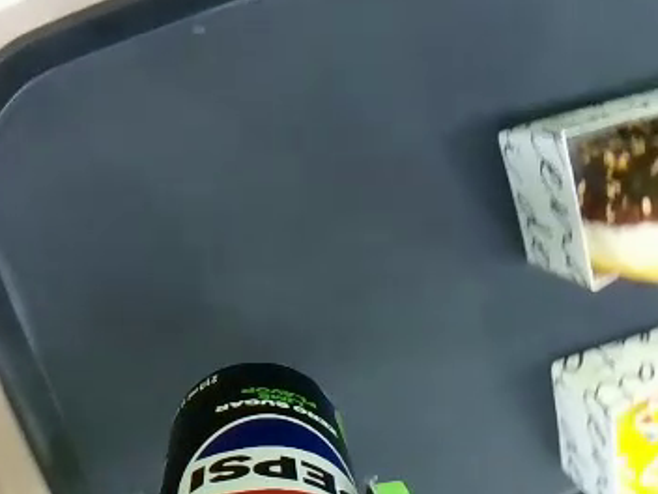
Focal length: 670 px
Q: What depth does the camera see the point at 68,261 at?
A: 23.6 centimeters.
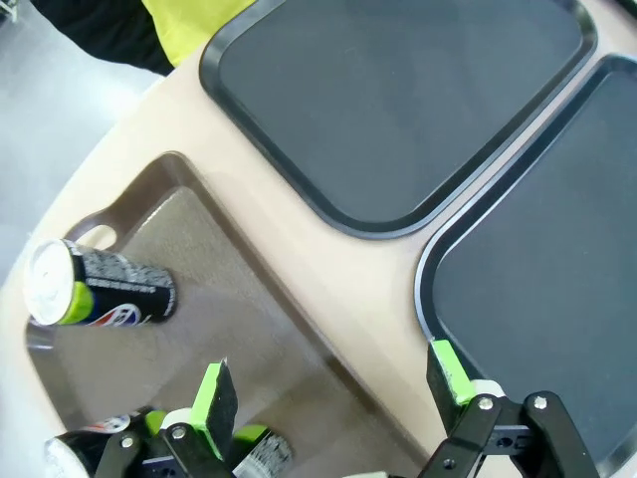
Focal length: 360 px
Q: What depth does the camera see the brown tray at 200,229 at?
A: 27.5 centimeters.
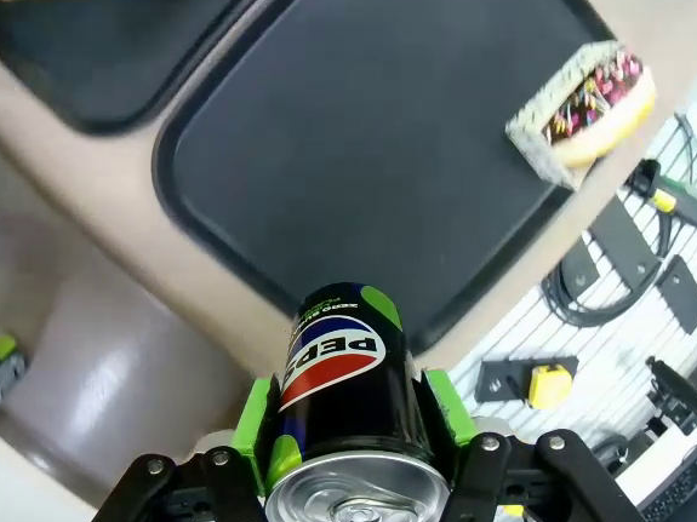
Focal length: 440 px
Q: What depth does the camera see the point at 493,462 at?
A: 8.8 centimeters.
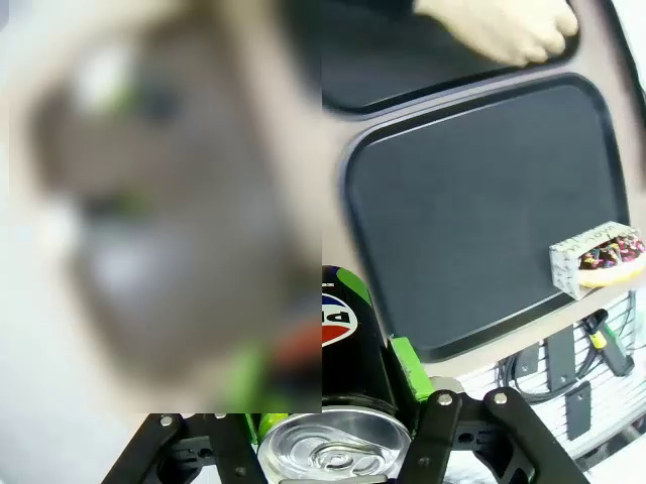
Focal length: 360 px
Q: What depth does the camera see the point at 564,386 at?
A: 58.6 centimeters.
